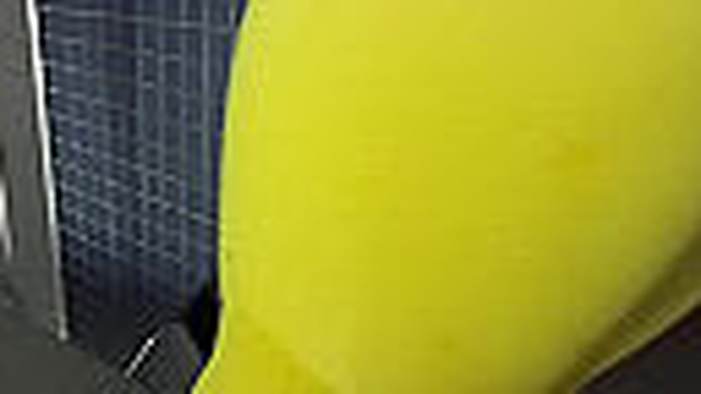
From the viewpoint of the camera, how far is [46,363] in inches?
9.32

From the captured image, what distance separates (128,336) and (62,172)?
1.308ft

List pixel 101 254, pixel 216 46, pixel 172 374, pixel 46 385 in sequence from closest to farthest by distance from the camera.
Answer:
pixel 46 385, pixel 172 374, pixel 216 46, pixel 101 254

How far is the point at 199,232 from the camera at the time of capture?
86.2 centimetres

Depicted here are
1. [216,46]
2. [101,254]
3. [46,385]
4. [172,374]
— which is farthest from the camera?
[101,254]

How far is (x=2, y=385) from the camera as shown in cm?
22.2

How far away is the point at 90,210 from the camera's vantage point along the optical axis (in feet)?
3.325

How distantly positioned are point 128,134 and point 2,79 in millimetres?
289

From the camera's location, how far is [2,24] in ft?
2.945

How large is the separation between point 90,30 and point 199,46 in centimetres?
27.7

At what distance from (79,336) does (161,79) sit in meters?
0.732

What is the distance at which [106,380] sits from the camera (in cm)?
24.8

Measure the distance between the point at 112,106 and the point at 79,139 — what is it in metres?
0.140

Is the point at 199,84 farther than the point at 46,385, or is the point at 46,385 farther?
the point at 199,84

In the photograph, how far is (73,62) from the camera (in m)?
0.921

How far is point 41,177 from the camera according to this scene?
1012 millimetres

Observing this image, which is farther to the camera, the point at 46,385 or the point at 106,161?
the point at 106,161

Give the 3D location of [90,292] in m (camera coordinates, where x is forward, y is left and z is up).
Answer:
(1.085, 0.616, -0.227)

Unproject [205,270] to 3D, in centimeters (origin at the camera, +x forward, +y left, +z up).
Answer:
(87.7, 27.2, -13.9)

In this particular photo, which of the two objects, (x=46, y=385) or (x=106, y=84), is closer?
(x=46, y=385)

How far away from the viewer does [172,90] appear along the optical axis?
813 mm

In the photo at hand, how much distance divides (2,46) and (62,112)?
157 mm

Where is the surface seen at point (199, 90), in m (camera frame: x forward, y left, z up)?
(0.784, 0.249, 0.176)
